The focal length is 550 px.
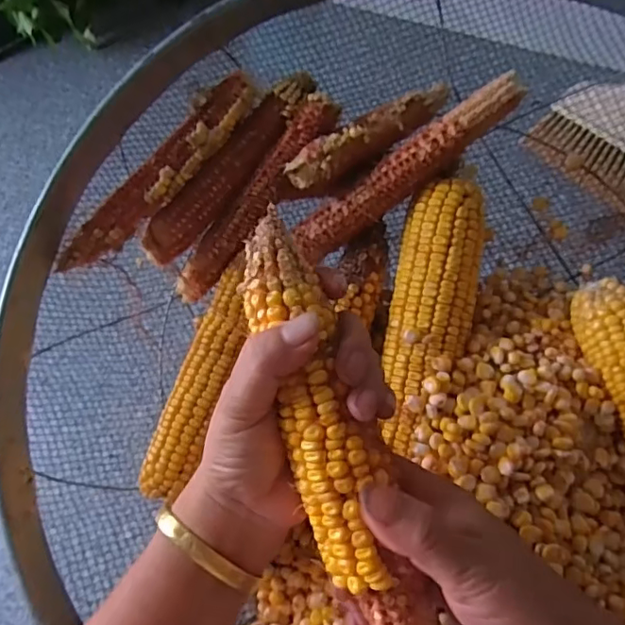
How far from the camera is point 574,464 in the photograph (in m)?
0.327

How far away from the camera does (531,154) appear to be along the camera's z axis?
394 millimetres

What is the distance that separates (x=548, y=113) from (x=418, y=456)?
25.9 cm

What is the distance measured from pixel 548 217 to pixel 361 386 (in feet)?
0.769

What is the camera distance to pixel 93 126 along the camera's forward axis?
360 mm

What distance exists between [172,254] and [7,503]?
18.6 centimetres

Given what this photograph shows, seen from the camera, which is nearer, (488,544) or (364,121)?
(488,544)

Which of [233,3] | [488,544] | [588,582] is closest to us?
[488,544]

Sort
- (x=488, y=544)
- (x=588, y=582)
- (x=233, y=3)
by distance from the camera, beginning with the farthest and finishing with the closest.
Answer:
(x=233, y=3) > (x=588, y=582) > (x=488, y=544)

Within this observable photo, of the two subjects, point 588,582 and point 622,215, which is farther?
point 622,215

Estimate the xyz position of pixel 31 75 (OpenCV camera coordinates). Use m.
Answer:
(-0.657, -0.556, 1.276)

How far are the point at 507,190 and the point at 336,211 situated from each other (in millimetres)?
130

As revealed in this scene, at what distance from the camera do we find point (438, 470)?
1.052ft

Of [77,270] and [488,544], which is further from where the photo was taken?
[77,270]

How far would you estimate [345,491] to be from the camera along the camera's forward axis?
0.757 ft

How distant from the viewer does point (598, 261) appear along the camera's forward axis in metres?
0.377

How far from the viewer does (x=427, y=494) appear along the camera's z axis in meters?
0.247

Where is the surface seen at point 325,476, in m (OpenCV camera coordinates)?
(0.005, 0.070, 0.232)

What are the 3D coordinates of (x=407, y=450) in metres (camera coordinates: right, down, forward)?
(0.059, 0.086, 0.339)

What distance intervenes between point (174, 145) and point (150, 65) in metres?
0.052

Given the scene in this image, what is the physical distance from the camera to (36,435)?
1.163ft

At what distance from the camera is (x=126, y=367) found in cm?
40.1

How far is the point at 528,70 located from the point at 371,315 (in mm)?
216
